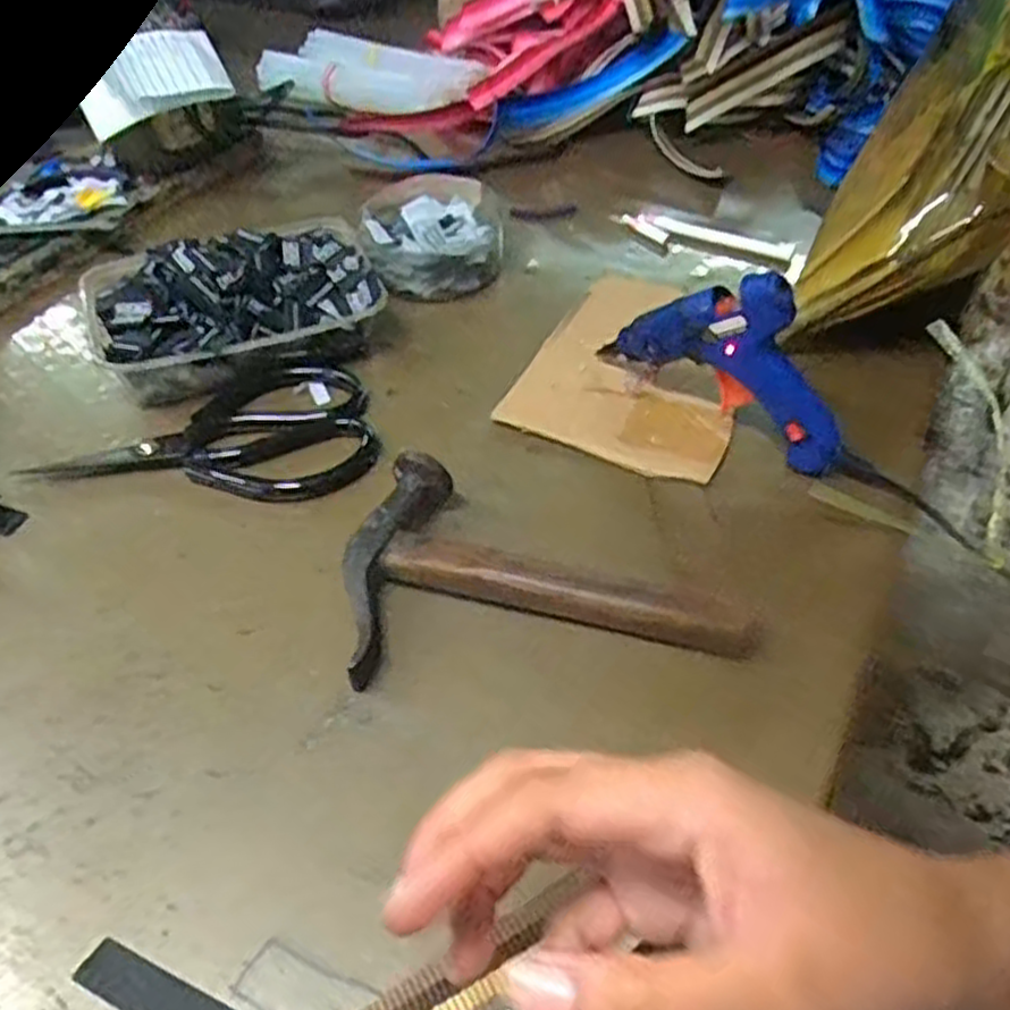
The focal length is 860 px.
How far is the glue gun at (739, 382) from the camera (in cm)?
45.6
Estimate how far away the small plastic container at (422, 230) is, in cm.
59.6
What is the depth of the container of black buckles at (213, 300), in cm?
53.1
